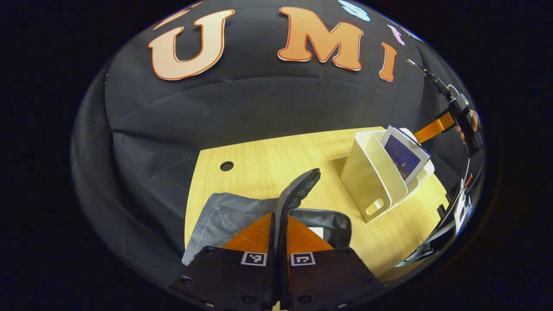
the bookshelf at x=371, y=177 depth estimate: 30.1cm.
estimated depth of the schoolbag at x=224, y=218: 31.6cm.
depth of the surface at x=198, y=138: 55.1cm.
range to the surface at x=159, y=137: 47.0cm.
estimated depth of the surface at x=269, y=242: 8.4cm.
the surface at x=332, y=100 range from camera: 54.2cm.
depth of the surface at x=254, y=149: 61.4cm.
